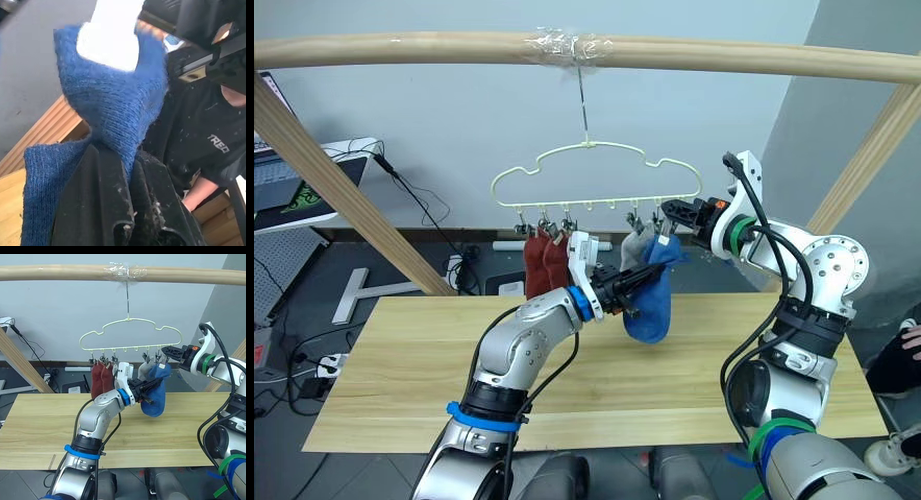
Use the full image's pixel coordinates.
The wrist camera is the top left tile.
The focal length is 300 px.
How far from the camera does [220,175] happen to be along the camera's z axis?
3.450ft

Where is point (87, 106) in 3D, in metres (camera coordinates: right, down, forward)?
(-0.011, -0.005, 0.090)

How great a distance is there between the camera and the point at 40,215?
0.299ft

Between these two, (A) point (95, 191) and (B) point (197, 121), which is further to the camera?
(B) point (197, 121)

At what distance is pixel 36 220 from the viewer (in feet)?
0.30

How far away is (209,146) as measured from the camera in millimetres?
1009

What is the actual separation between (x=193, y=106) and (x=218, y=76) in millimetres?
869

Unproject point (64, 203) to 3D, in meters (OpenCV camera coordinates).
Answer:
(-0.013, 0.019, 0.067)

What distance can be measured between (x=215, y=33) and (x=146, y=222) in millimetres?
107

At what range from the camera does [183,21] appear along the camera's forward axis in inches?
6.06

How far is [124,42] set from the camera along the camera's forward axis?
9.6 centimetres

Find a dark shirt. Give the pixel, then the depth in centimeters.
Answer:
[210, 139], 100.1 centimeters

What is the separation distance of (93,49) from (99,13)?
0.02m

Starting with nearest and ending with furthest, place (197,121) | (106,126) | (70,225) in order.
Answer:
(70,225) < (106,126) < (197,121)

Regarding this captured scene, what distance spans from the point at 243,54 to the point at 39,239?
104 mm

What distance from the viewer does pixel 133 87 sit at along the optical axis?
9.0cm

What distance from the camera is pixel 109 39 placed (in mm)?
95
